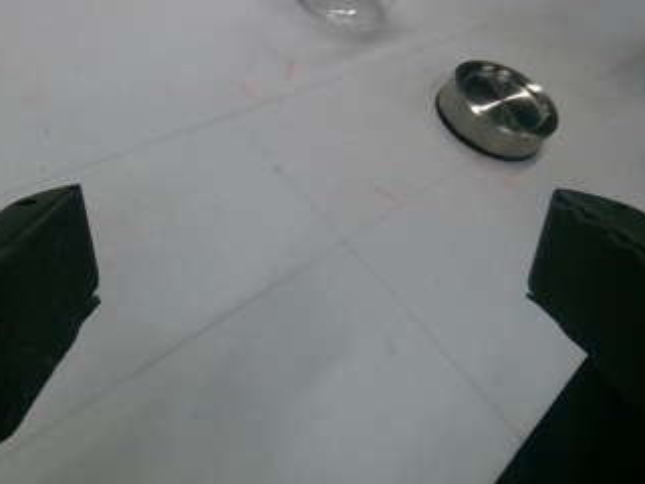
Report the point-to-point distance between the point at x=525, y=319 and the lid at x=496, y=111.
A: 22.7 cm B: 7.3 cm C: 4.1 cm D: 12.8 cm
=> D
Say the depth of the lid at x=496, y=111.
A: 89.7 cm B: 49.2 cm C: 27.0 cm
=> C
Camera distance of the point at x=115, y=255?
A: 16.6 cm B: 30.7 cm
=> A
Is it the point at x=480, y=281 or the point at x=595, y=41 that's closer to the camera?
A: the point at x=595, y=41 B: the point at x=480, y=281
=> B
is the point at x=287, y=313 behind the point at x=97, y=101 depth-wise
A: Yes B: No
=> B
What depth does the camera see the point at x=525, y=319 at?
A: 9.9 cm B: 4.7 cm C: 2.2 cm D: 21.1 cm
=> D
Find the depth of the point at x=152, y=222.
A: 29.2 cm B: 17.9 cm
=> B
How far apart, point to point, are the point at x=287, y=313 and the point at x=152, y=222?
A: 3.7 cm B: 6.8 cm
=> B
